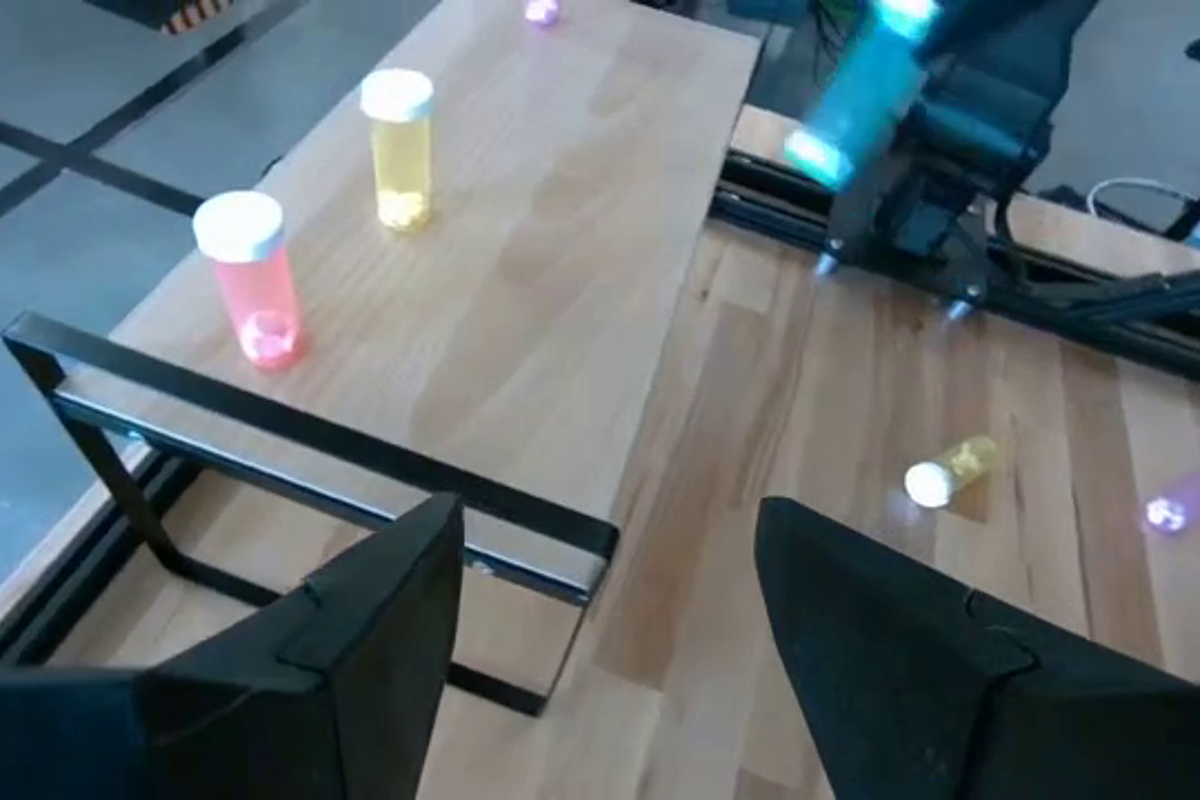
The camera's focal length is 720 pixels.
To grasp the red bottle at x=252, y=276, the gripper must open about 23 mm.
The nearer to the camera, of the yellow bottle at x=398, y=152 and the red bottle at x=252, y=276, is the red bottle.
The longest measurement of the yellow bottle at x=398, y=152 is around 67 mm.
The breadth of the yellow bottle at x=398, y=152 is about 24 mm.
